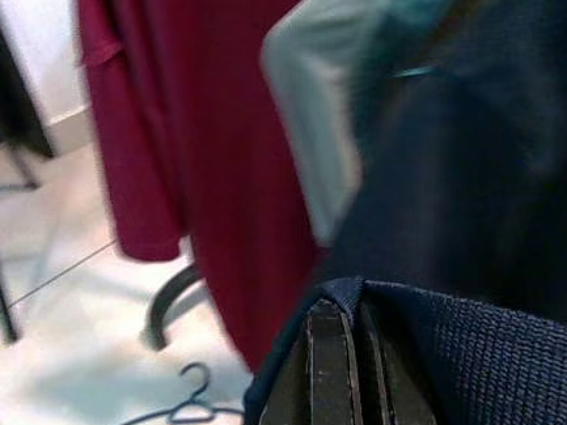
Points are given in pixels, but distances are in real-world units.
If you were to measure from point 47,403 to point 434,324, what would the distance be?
3.062 feet

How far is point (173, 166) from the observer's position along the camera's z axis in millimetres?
454

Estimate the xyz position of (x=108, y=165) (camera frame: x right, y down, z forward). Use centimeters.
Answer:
(-14.9, -4.0, 45.6)

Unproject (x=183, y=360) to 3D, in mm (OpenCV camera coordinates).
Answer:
(-174, 260, 920)

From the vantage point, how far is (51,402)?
86.0cm

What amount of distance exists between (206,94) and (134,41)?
63mm

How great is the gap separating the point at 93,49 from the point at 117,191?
0.416 ft

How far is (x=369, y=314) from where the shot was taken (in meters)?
0.086

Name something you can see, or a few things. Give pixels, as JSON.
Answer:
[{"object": "bare wire hanger", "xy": [170, 419]}]

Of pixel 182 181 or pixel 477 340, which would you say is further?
pixel 182 181

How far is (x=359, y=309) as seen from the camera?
3.48 inches

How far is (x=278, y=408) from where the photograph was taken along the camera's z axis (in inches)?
2.87

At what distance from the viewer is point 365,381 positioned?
78mm

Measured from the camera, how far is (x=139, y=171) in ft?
1.488

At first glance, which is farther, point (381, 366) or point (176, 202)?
point (176, 202)

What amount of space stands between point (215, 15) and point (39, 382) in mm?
767

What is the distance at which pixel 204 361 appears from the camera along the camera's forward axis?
918 mm
